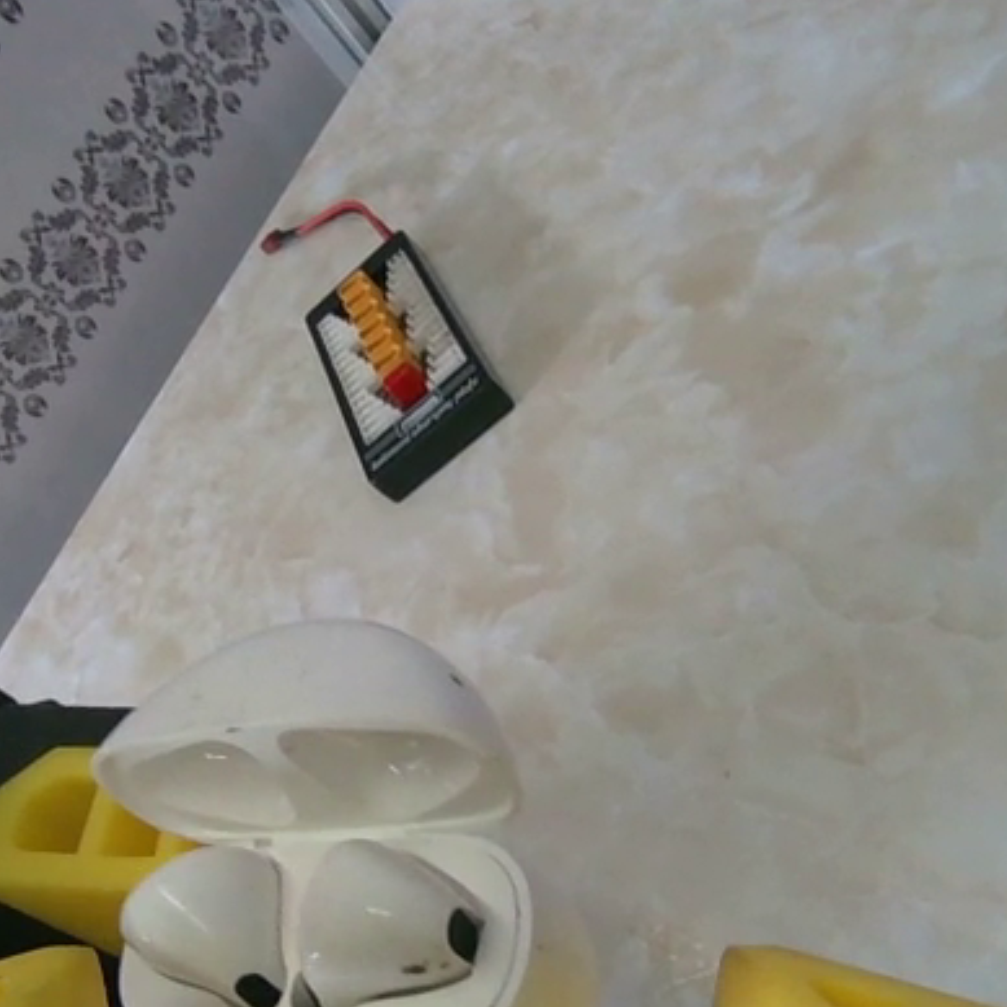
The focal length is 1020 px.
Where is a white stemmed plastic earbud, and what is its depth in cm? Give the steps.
Position in the image: (205, 915)
Edges: (185, 983), (256, 853)
Size in pixels = √((256 - 185)² + (983 - 853)²) = 148 px
Actual size ≈ 1.4 cm
Distance from the camera = focal length × actual size / size in pixels = 1020 × 1.4 / 148 = 9.6 cm
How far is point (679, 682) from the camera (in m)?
0.32
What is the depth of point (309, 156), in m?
0.65
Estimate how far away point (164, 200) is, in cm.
66.0
